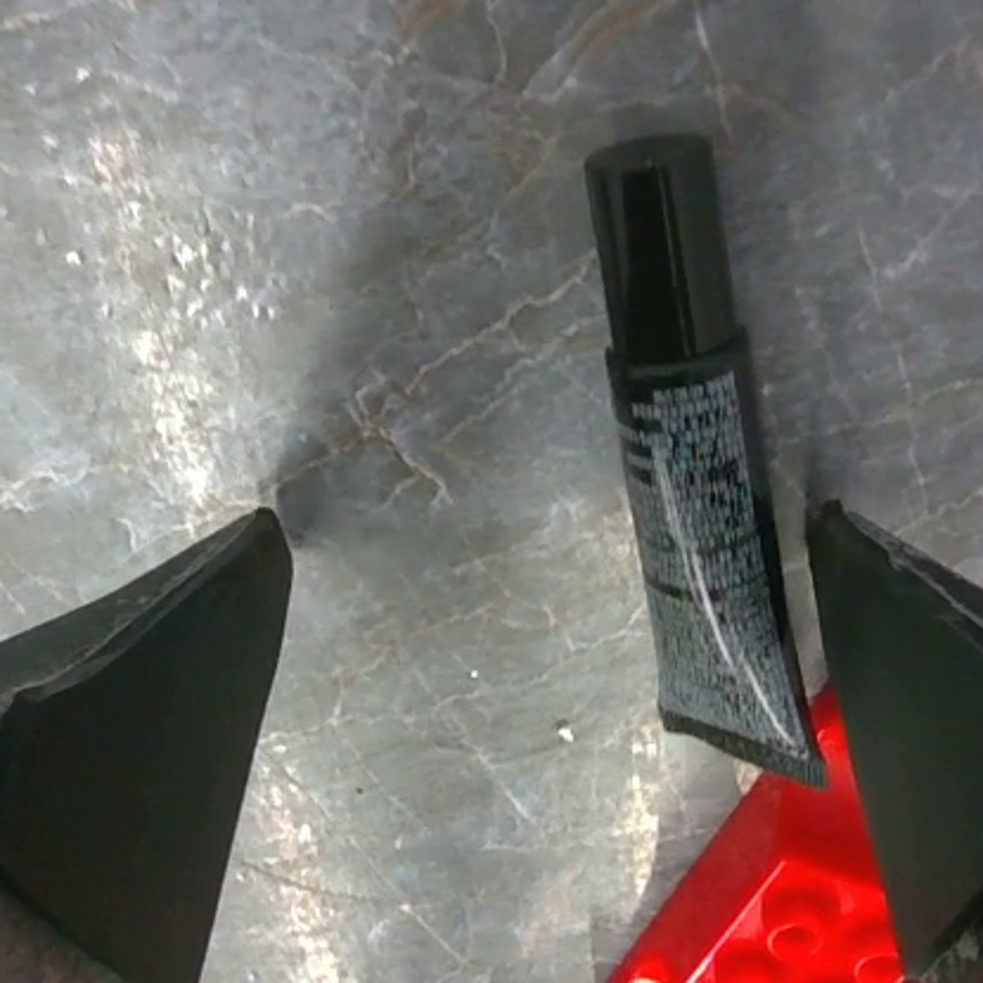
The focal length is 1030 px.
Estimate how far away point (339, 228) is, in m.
0.135
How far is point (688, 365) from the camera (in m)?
0.124
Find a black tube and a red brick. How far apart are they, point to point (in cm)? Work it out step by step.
Black tube: at (695, 534), depth ≈ 13.3 cm
Red brick: at (756, 889), depth ≈ 16.1 cm
Offset across the image ≈ 6.1 cm
Depth offset = 16.1 − 13.3 = 2.8 cm
Straight-line distance = √(offset across the image² + depth offset²) = √(6.1² + 2.8²) = 6.7 cm
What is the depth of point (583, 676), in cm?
16.7
